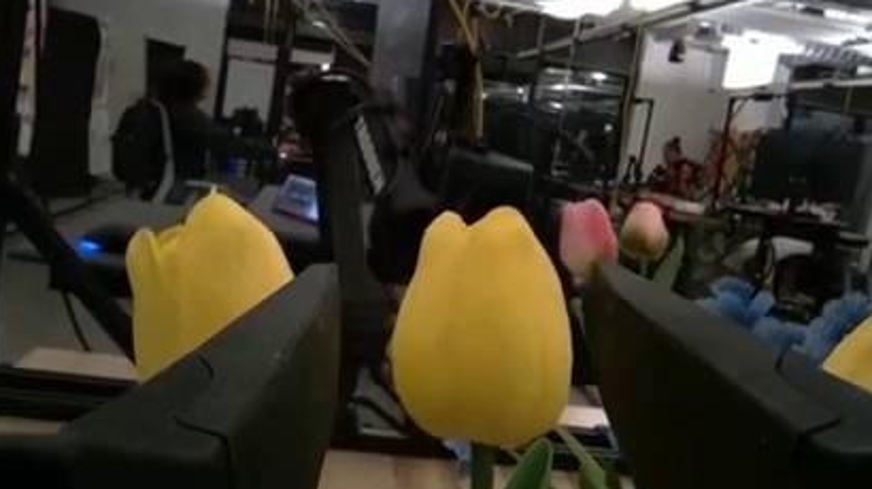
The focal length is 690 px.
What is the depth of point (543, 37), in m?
5.675
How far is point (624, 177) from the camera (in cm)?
546.1
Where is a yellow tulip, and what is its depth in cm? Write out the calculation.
Position in the image: (479, 351)
Edge pixels: (481, 220), (481, 441)
Apparent span = 441 - 220 = 221 px
Real span ≈ 4.3 cm
Depth = focal length × real span / apparent span = 690 × 4.3 / 221 = 13.4 cm
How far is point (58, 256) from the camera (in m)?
0.672
